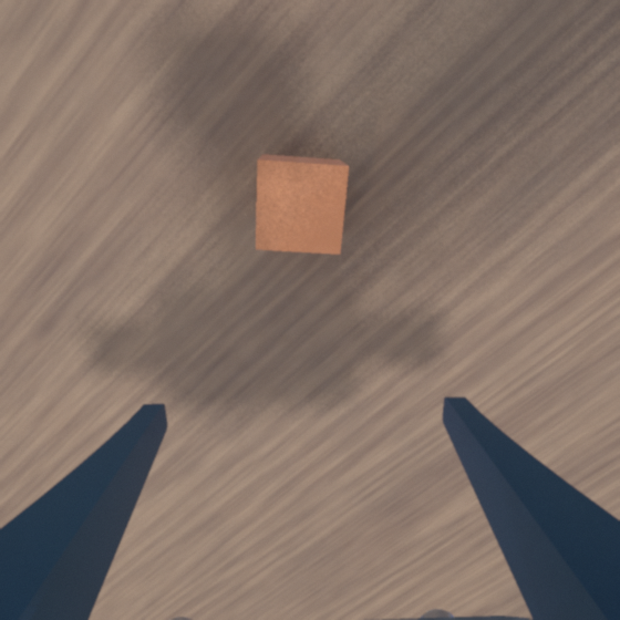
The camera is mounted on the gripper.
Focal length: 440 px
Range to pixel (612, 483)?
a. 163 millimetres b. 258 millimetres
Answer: b.
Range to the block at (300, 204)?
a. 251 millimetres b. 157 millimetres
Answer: b.
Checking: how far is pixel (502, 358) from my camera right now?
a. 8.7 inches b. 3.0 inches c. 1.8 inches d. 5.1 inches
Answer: a.
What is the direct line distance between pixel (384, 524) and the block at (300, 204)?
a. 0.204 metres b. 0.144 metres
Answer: a.
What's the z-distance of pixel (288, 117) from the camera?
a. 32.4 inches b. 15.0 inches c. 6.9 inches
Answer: c.
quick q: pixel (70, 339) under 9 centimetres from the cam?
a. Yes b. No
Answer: b.
